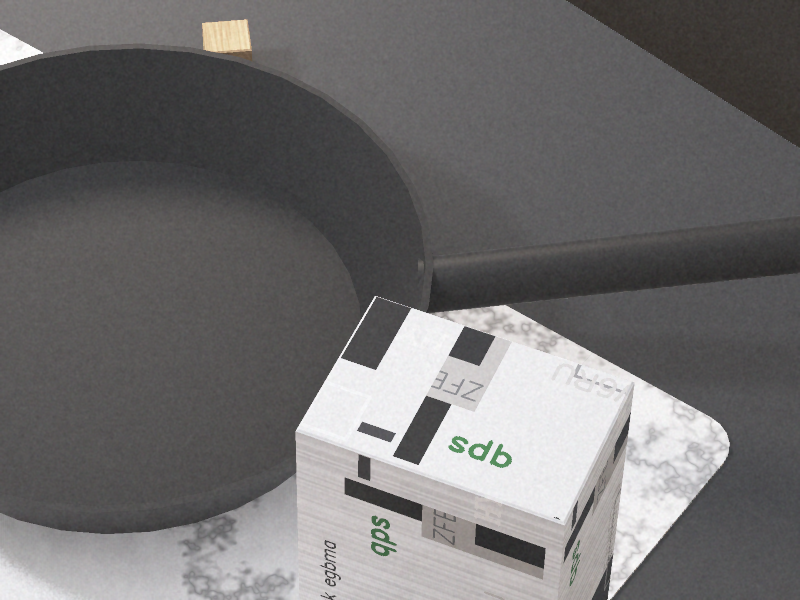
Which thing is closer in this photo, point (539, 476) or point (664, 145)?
point (539, 476)

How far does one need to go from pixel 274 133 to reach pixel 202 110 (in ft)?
0.107

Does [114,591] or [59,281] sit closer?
[114,591]

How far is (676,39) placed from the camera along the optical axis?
142.3cm

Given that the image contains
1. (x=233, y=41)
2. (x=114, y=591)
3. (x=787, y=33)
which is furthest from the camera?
(x=787, y=33)

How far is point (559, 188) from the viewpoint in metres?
1.120

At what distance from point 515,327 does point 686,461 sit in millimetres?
92

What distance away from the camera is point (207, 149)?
3.658 ft

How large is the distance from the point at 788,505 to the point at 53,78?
345 millimetres

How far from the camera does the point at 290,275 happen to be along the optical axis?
1.079 metres

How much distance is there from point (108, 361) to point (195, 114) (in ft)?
0.401

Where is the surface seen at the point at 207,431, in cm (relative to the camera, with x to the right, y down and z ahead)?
(-7.3, 5.0, 102.6)

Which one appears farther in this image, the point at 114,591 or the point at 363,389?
the point at 114,591

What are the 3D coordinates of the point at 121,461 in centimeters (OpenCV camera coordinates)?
(-10.5, 6.1, 101.6)

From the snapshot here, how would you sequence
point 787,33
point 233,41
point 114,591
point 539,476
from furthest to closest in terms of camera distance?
point 787,33
point 233,41
point 114,591
point 539,476

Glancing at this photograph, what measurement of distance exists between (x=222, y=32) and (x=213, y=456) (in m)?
0.219

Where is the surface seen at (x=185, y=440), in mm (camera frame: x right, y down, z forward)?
(-81, 53, 1023)

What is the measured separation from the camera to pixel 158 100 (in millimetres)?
1112

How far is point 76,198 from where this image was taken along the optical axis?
110.5 centimetres

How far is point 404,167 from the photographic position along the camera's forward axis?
1.127 meters

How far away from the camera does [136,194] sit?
3.633 feet

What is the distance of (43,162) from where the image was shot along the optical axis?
3.649 ft

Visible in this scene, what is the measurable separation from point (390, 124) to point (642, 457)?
0.203 m
